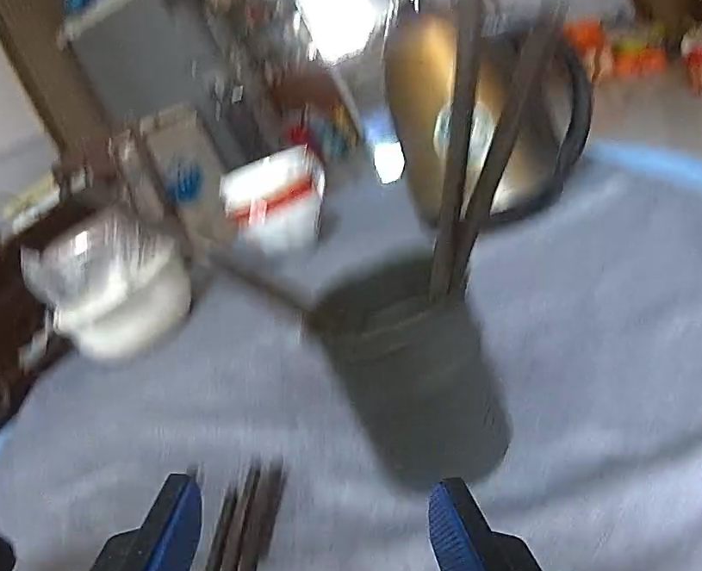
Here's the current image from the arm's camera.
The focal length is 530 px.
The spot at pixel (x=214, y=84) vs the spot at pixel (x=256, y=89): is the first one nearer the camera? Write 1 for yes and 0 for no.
1
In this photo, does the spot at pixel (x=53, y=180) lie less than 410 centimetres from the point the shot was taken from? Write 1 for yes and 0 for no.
1
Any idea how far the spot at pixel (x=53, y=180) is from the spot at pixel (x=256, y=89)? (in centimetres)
247 centimetres
